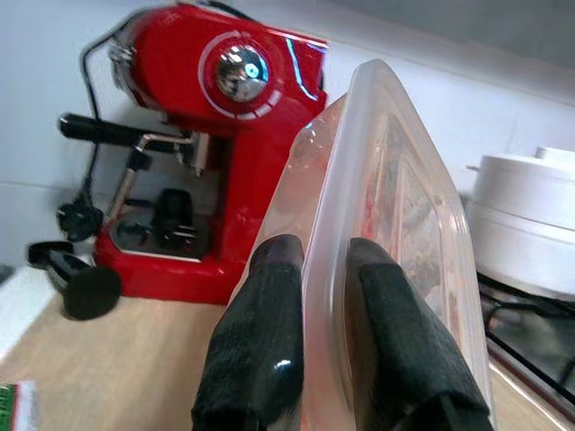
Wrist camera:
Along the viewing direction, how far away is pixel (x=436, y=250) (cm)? Looking through the camera, pixel (x=436, y=250) is about 20.1 cm away.
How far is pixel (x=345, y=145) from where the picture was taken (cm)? The depth of pixel (x=345, y=145) is 11.7 cm.
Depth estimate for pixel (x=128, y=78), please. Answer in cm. The camera's distance to pixel (x=128, y=78) comes out to 35.7 cm.
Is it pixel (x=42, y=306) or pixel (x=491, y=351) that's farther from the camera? Between pixel (x=42, y=306) and pixel (x=491, y=351), the more distant from the lens is pixel (x=491, y=351).
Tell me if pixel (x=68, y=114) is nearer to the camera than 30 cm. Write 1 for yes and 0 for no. 0
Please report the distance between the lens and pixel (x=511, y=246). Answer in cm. Looking through the camera, pixel (x=511, y=246) is about 48.3 cm away.
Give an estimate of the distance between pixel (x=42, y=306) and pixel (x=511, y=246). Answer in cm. As the crow flies, pixel (x=42, y=306) to pixel (x=511, y=246) is 54.2 cm.
